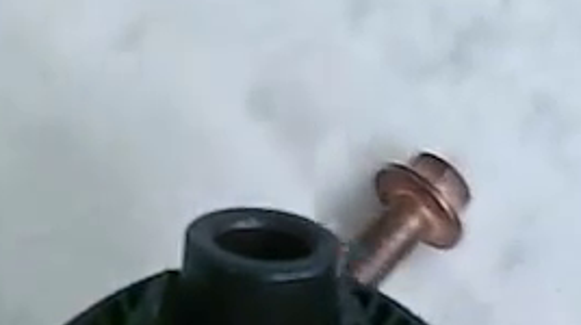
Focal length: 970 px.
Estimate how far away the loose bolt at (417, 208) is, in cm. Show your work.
True size: about 2.4 cm
Edges: (395, 270), (437, 156)
Size in the image = sqrt((437 - 395)^2 + (270 - 156)^2) = 121 px
Depth = focal length * true size / size in the image = 970 * 2.4 / 121 = 19.2 cm
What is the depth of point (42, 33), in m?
0.19
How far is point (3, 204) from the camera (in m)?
0.18
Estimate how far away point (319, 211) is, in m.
0.19
